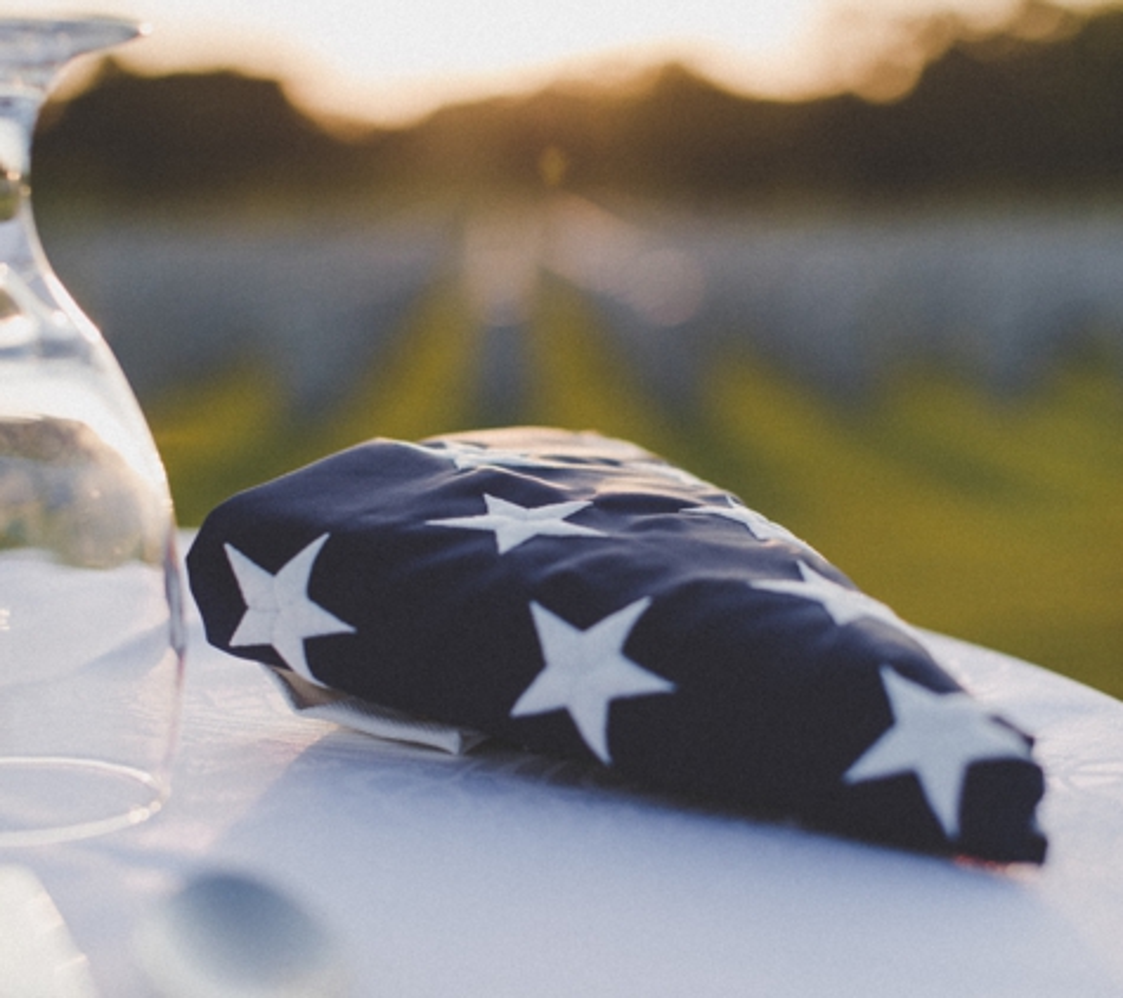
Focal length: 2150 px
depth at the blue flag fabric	0.66 meters.
